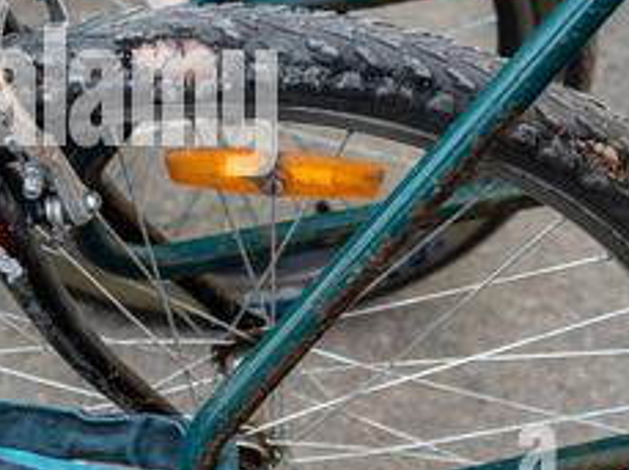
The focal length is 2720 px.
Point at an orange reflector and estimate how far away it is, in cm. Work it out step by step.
Location: (276, 177)
Opposite edges: (168, 166), (383, 180)
Size in pixels = sqrt((383 - 168)^2 + (180 - 166)^2) = 215 px
Physical size ≈ 14.6 cm
Depth = focal length * physical size / size in pixels = 2720 * 14.6 / 215 = 184.7 cm
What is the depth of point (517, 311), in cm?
224.3
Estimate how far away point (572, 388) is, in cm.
219.1
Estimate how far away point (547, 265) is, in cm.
224.5
